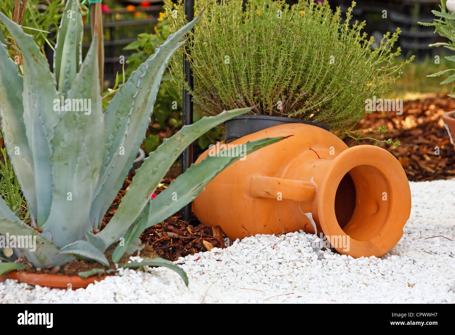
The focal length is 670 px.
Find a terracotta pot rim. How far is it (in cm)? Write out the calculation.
Pixel: (396, 204)
Opposite edges: (363, 145), (368, 256)
Apparent span = sqrt((368 - 363)**2 + (256 - 145)**2) = 111 px
True span ~ 21.4 cm
Depth = focal length * true span / apparent span = 670 * 21.4 / 111 = 129.2 cm
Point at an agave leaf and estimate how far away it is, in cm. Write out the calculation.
Pixel: (132, 119)
Opposite edges: (90, 218), (200, 13)
Apparent span = sqrt((200 - 90)**2 + (218 - 13)**2) = 233 px
True span ~ 38.4 cm
Depth = focal length * true span / apparent span = 670 * 38.4 / 233 = 110.4 cm
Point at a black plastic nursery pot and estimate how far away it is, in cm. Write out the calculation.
Pixel: (258, 125)
Opposite edges: (225, 128), (328, 127)
Apparent span = sqrt((328 - 225)**2 + (128 - 127)**2) = 103 px
True span ~ 22.0 cm
Depth = focal length * true span / apparent span = 670 * 22.0 / 103 = 143.1 cm
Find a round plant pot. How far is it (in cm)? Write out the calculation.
Pixel: (309, 190)
Opposite edges: (210, 181), (409, 199)
Apparent span = sqrt((409 - 210)**2 + (199 - 181)**2) = 200 px
True span ~ 40.0 cm
Depth = focal length * true span / apparent span = 670 * 40.0 / 200 = 134.0 cm
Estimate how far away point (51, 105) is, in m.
1.041
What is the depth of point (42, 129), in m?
1.041
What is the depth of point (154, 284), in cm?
104.4
